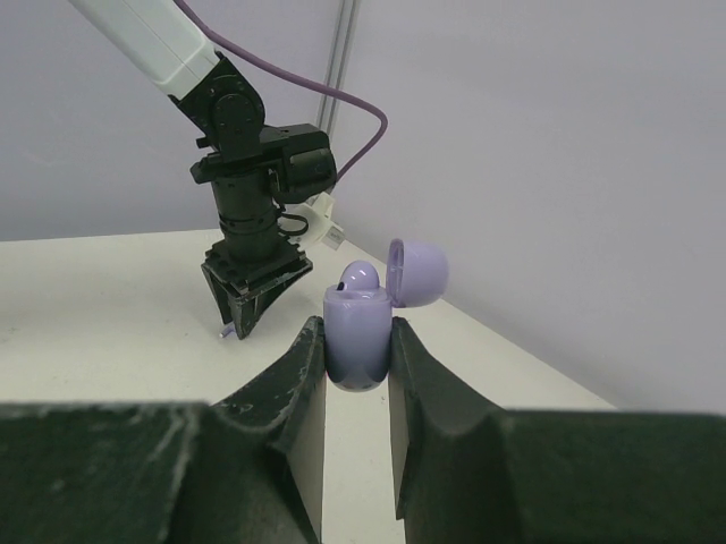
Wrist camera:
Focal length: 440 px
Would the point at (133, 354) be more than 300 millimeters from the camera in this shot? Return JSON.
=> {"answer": true}
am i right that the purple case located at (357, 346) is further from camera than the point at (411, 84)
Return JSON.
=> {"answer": false}
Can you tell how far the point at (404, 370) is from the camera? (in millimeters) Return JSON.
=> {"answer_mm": 100}
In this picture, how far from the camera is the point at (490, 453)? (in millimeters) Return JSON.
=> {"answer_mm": 44}
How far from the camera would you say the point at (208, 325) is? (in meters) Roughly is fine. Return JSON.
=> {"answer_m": 0.53}
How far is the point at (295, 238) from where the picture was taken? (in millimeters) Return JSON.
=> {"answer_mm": 503}
